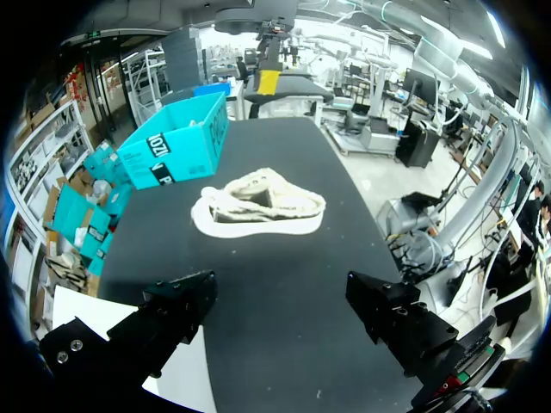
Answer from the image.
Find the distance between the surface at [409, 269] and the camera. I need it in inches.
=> 34.5 in
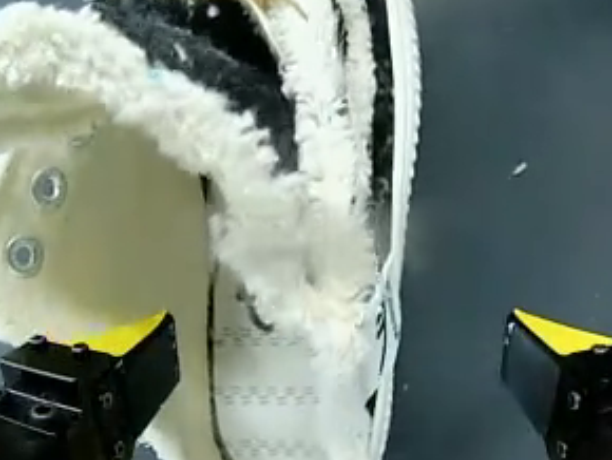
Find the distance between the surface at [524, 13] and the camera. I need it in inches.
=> 5.9 in
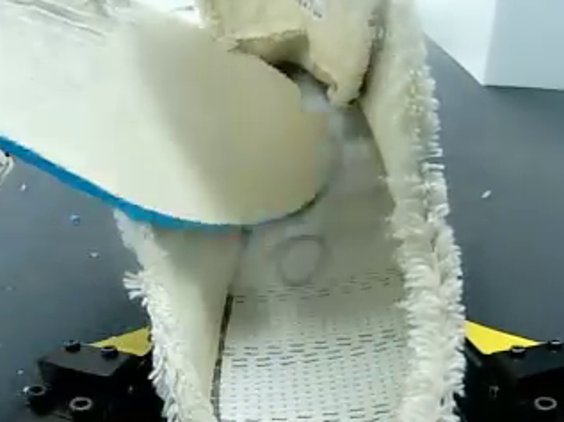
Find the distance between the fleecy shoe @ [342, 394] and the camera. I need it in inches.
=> 3.8 in
